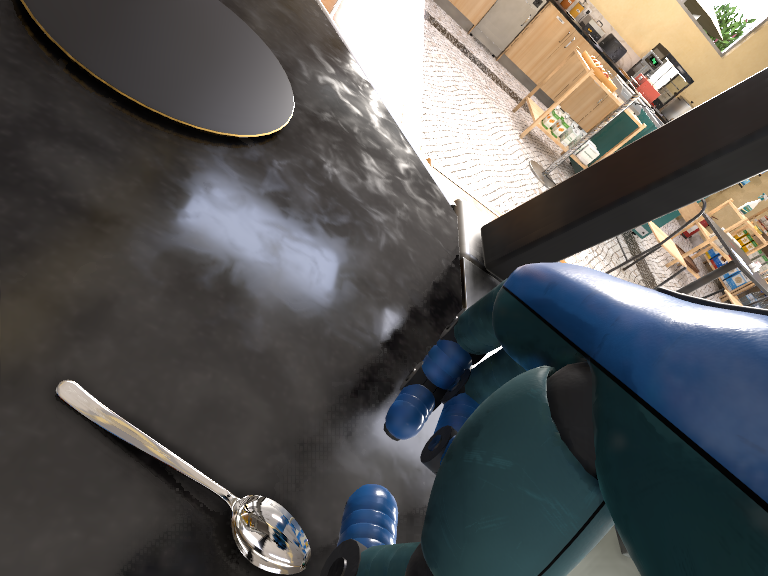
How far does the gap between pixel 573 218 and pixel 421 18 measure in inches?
47.83

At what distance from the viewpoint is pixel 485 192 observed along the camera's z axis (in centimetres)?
311.6

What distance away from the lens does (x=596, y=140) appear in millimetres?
4899

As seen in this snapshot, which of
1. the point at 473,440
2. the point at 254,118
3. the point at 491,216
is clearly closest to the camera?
the point at 473,440

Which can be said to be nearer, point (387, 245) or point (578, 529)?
point (578, 529)

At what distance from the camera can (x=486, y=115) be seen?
4173 millimetres

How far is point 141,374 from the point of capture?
0.766 ft

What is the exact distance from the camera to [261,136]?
40.6cm

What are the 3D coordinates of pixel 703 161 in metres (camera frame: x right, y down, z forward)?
(0.241, -0.096, 0.355)

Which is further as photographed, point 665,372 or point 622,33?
point 622,33

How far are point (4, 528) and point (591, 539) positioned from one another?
20.3 cm

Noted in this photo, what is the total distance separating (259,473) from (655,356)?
22.1 cm

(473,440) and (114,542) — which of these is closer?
(473,440)

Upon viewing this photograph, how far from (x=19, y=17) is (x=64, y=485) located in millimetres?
306

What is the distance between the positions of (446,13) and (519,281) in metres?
6.35

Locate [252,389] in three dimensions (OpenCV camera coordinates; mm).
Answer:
(-75, 58, 267)

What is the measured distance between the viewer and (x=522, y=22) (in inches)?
217.34

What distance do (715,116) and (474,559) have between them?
0.41 m

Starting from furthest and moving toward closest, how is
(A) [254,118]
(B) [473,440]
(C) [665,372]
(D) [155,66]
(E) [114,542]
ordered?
(A) [254,118] → (D) [155,66] → (E) [114,542] → (B) [473,440] → (C) [665,372]

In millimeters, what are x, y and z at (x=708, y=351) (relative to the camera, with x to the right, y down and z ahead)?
(44, 9, 63)

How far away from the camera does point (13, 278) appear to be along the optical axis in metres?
0.22

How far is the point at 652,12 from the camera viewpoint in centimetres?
592.2

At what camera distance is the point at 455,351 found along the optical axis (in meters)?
0.17
